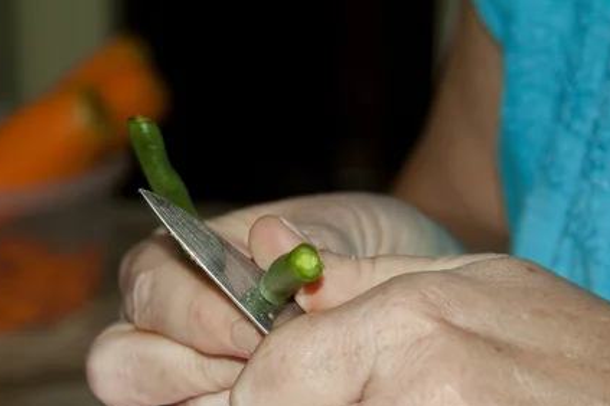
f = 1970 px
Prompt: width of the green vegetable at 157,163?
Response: 0.8 cm

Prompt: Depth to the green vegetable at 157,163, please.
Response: 54.0 cm

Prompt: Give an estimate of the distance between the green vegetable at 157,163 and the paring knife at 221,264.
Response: 5.2 cm

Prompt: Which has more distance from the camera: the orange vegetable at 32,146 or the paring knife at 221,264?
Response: the orange vegetable

